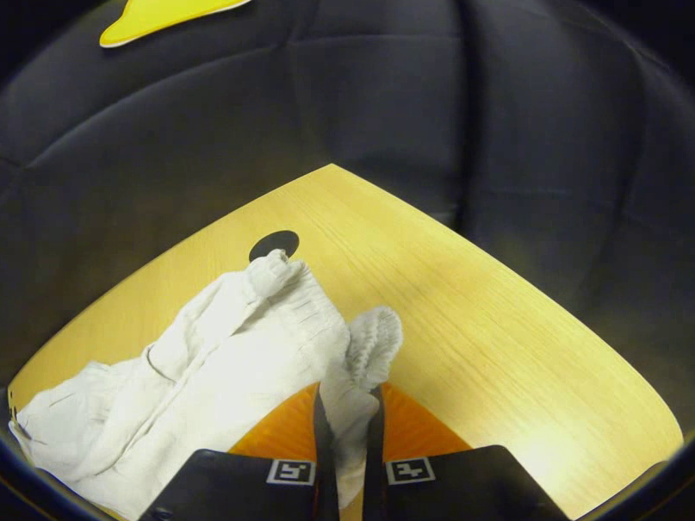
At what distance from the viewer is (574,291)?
416 mm

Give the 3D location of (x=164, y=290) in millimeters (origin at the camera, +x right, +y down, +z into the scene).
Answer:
(-209, 38, 264)

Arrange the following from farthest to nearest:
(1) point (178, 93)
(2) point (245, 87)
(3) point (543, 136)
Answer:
(3) point (543, 136), (2) point (245, 87), (1) point (178, 93)

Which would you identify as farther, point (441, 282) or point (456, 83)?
point (456, 83)

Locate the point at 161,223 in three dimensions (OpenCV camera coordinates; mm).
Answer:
(-246, -58, 304)

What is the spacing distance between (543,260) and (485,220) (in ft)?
0.506

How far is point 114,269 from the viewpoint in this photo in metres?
0.293

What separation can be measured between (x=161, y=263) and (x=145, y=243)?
0.044m

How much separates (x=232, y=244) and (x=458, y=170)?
1.216 feet

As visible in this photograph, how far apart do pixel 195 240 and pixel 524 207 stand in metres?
0.508

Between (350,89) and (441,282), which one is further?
(350,89)

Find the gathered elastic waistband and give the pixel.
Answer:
[366,349]

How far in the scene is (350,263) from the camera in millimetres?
211

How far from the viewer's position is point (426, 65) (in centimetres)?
31.2

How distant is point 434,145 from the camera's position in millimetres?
418

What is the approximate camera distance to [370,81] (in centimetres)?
31.6

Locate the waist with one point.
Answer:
(310, 303)

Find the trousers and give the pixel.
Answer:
(201, 382)

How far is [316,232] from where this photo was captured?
252 mm

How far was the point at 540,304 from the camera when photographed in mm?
142
